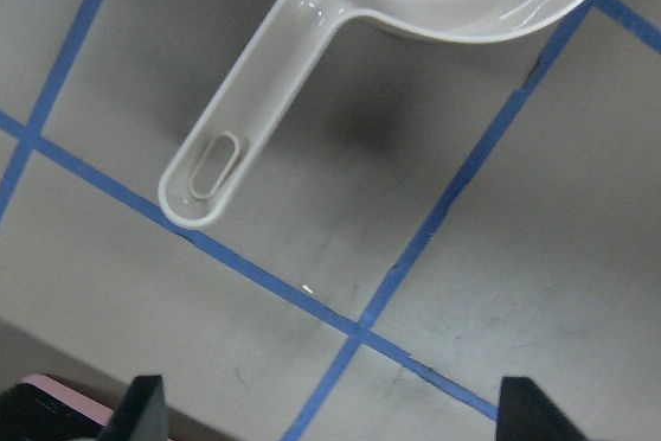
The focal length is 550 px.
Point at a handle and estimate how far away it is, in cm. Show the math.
Position in the image: (243, 113)
Edges: (221, 86), (278, 123)
Apparent size = √((278 - 221)² + (123 - 86)²) = 68 px
Actual size ≈ 3.9 cm
Distance from the camera = focal length × actual size / apparent size = 550 × 3.9 / 68 = 31.5 cm
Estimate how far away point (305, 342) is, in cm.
34.1
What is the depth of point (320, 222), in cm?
32.8
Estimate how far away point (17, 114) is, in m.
0.327
